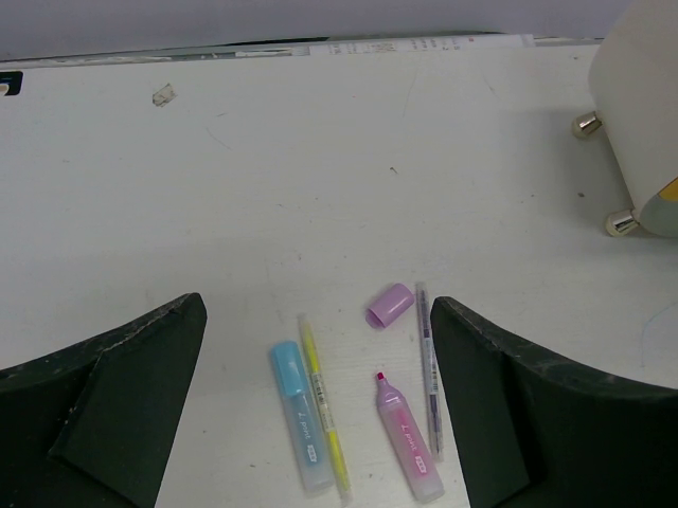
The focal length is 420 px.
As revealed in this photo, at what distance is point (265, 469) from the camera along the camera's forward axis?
0.329 metres

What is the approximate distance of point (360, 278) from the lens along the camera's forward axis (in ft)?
1.293

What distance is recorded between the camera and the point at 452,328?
0.409ft

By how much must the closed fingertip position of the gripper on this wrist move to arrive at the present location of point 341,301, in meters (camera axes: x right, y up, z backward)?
(0.015, -0.023, -0.235)

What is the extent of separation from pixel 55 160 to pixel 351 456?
0.406m

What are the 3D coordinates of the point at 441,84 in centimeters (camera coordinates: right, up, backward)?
(13.2, 20.8, -49.4)

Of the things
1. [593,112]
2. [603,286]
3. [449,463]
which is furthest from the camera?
[593,112]

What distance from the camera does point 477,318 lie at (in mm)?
118

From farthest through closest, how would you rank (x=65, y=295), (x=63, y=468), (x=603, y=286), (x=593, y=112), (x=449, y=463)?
(x=593, y=112), (x=603, y=286), (x=65, y=295), (x=449, y=463), (x=63, y=468)

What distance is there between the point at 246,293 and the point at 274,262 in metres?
0.039

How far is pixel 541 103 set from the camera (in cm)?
49.3

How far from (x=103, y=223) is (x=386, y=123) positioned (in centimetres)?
31.3

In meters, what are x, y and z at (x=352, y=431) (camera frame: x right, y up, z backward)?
(0.018, -0.144, -0.343)

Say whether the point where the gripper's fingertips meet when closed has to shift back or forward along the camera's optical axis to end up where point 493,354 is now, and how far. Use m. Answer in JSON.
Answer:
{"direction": "back", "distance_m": 0.056}

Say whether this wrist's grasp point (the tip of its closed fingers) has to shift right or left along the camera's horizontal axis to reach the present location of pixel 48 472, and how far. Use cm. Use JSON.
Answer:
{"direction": "left", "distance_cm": 4.3}

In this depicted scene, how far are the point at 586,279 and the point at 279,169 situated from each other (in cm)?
32.9

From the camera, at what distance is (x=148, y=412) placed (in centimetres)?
10.7

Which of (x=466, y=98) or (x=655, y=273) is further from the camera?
(x=466, y=98)

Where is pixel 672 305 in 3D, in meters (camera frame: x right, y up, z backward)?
(0.335, -0.047, -0.404)

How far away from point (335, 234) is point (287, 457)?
0.667 ft

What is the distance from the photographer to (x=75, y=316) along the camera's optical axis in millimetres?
364

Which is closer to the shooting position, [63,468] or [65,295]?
[63,468]

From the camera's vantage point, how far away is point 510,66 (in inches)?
20.18

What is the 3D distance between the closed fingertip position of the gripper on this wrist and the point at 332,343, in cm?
22.8

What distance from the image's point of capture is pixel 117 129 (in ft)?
1.443

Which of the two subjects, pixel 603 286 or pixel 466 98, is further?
pixel 466 98

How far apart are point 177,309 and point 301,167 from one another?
0.329 metres
